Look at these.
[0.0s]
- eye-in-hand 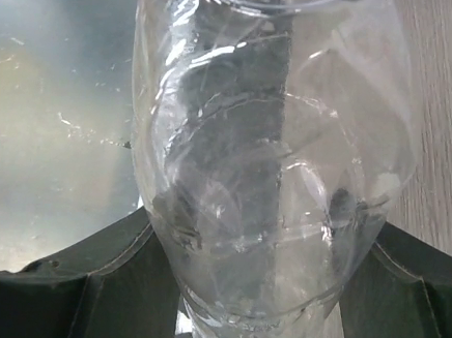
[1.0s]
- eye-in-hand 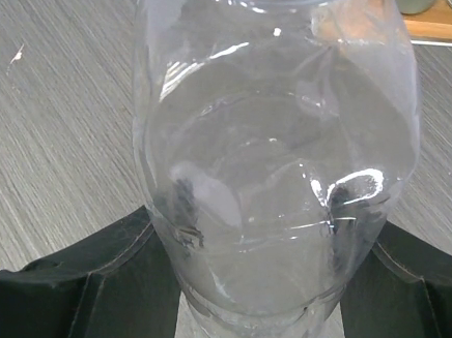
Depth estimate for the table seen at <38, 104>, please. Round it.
roughly 39 cm

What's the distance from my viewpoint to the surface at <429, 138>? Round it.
roughly 39 cm

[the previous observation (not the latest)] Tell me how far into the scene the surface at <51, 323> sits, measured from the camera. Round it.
roughly 6 cm

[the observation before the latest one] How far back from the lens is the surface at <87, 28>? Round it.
roughly 46 cm

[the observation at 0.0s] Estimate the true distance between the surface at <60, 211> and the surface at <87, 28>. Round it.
roughly 20 cm

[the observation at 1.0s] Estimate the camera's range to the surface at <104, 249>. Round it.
roughly 9 cm

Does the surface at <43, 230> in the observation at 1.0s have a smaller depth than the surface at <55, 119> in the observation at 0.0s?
yes

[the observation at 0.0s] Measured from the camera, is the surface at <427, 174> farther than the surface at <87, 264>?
yes

